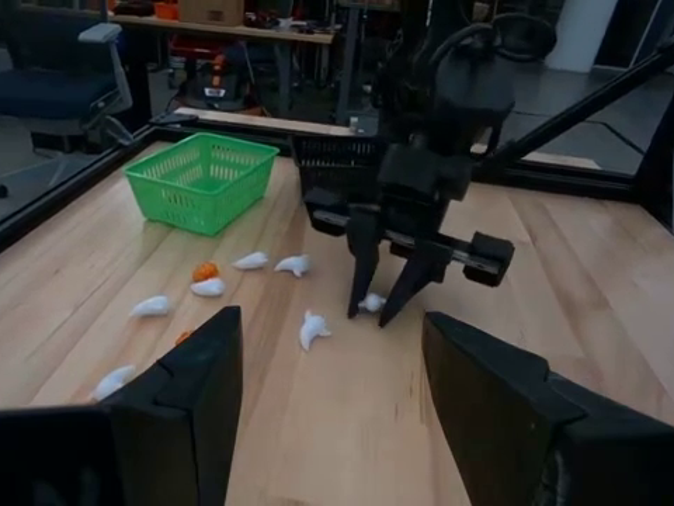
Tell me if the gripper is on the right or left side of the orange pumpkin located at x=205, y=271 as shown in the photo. right
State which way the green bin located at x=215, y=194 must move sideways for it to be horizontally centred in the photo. right
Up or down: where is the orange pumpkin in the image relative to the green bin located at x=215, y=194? down
